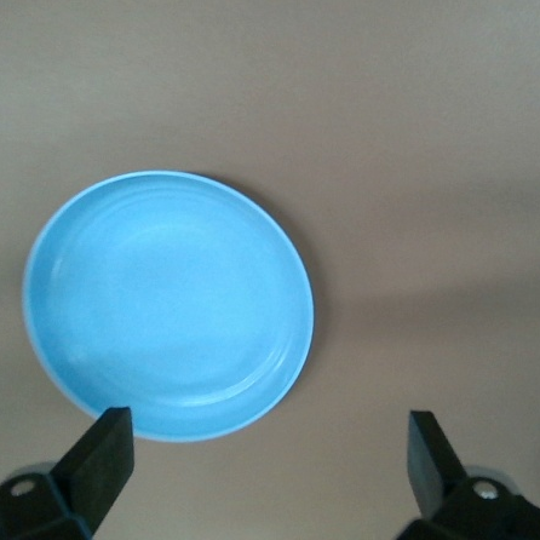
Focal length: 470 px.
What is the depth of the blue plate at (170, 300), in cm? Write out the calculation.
Real size ≈ 20.2 cm
Opposite edges: (33, 246), (303, 362)
Size in pixels = √((303 − 33)² + (362 − 246)²) = 294 px
Depth = focal length × real size ÷ size in pixels = 470 × 20.2 ÷ 294 = 32.3 cm
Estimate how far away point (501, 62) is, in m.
0.309
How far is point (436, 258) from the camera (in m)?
0.342
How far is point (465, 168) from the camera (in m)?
0.326
